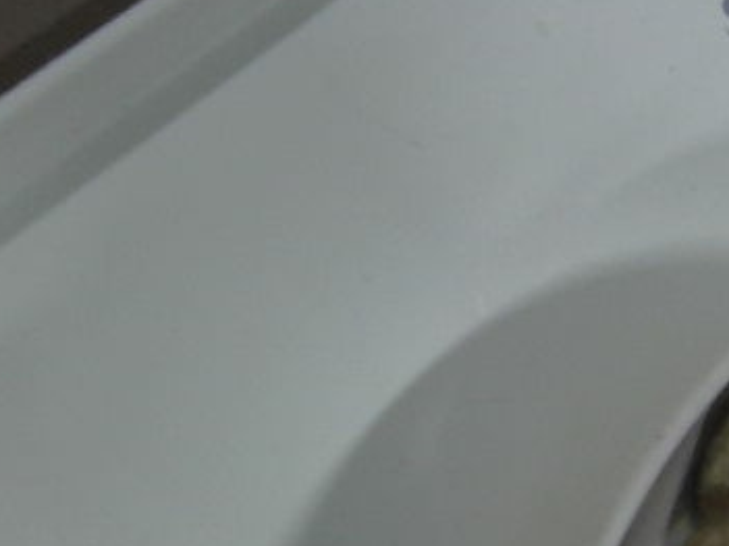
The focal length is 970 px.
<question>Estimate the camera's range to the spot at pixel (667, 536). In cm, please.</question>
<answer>Maybe 16.4 centimeters.</answer>
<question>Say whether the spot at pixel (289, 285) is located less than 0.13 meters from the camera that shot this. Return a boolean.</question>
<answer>false</answer>
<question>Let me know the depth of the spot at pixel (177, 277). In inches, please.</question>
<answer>Around 6.2 inches.</answer>
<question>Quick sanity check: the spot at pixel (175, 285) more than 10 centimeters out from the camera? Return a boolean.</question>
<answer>true</answer>
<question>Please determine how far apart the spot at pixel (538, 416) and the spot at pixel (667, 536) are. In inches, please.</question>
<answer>Somewhere around 1.2 inches.</answer>
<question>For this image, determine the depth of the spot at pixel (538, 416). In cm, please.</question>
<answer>It's 17.8 centimeters away.</answer>
